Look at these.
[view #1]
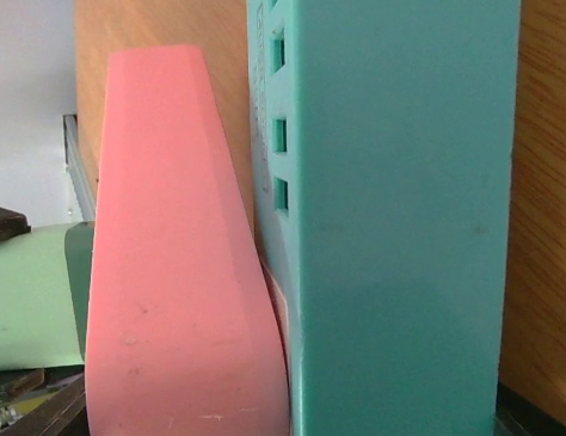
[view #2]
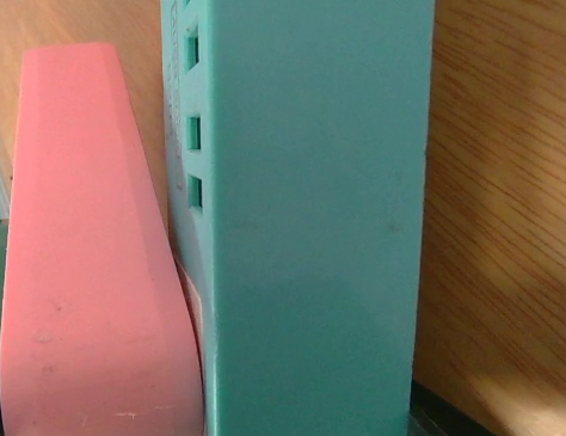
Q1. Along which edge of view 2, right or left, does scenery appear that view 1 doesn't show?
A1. right

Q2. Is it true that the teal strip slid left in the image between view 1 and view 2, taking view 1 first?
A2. yes

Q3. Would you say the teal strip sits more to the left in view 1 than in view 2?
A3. no

